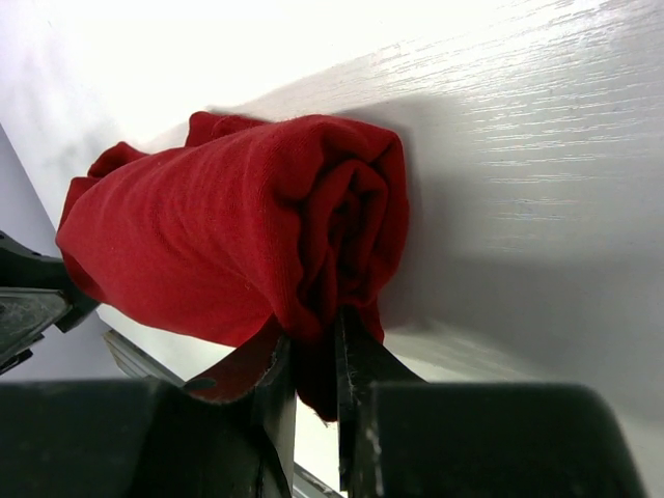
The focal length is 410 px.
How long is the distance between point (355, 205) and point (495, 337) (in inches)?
2.33

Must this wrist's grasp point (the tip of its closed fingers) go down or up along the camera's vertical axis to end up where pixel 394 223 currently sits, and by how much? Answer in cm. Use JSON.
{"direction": "up", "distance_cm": 2.8}

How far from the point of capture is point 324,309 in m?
0.116

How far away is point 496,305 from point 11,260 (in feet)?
1.153

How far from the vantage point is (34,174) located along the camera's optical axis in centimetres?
50.2

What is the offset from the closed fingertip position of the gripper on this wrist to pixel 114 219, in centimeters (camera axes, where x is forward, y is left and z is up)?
(2.9, 9.1, 3.3)

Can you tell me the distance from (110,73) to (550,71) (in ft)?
0.784

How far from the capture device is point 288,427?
0.094m

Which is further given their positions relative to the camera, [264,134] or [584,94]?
[264,134]

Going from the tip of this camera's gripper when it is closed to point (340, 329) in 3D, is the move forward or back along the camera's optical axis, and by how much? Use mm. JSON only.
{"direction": "back", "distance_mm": 41}

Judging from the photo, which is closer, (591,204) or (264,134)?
(591,204)

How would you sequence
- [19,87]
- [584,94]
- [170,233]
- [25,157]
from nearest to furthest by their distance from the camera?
[584,94], [170,233], [19,87], [25,157]

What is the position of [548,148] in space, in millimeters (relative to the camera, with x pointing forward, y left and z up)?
(94, -49, 24)

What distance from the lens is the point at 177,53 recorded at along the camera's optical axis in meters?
0.180

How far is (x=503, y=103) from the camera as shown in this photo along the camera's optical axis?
96 millimetres

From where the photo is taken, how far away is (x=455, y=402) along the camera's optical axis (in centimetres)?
3.3

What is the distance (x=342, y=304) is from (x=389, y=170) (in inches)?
1.75

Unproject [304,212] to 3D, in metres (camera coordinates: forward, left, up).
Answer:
(0.112, 0.008, 0.011)

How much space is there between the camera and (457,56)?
0.326 feet

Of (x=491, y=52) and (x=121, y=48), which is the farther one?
(x=121, y=48)

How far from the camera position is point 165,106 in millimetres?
207

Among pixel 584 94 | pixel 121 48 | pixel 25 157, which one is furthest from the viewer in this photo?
pixel 25 157

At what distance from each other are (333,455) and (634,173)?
219mm

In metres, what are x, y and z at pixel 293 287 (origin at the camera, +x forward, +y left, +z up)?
(0.108, 0.011, -0.009)

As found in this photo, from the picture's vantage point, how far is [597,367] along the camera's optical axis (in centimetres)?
10.8

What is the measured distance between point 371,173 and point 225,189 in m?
0.042

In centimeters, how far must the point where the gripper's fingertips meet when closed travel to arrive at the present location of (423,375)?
4.9
